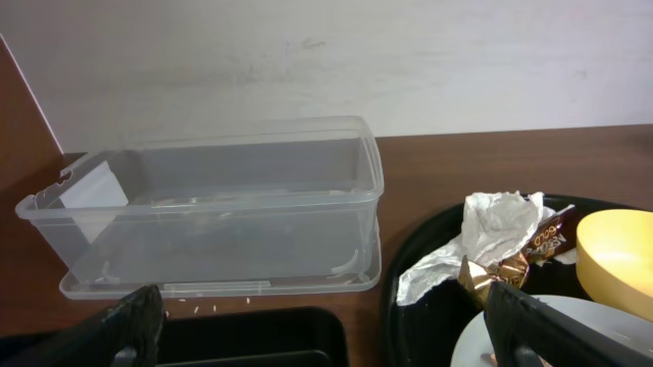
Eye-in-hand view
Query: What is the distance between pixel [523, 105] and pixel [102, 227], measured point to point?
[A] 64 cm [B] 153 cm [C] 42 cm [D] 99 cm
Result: [A] 64 cm
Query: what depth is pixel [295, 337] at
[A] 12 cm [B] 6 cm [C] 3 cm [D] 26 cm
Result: [D] 26 cm
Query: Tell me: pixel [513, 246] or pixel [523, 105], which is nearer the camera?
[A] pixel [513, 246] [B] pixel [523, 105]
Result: [A] pixel [513, 246]
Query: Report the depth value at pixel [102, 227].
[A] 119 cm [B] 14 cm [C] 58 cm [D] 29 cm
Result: [D] 29 cm
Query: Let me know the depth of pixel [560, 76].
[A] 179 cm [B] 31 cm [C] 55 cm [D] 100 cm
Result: [C] 55 cm
